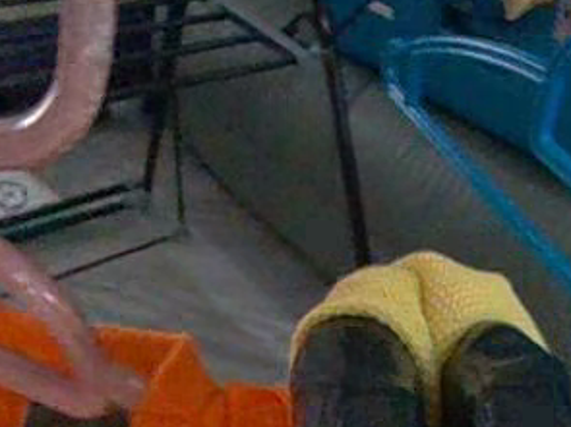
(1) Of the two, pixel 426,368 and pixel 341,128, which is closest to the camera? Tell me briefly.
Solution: Depth-wise, of pixel 426,368 and pixel 341,128, the nearer is pixel 426,368.
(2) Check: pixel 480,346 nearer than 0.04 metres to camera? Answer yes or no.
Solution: No.
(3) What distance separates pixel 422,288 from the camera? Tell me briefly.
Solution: Pixel 422,288 sits 0.095 metres from the camera.
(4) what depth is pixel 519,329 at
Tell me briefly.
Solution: The camera sees pixel 519,329 at a depth of 0.087 metres.
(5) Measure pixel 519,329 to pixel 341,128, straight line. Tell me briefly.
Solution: The straight-line distance between pixel 519,329 and pixel 341,128 is 0.769 metres.
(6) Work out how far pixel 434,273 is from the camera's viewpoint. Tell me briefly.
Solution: The photo places pixel 434,273 at a depth of 0.098 metres.
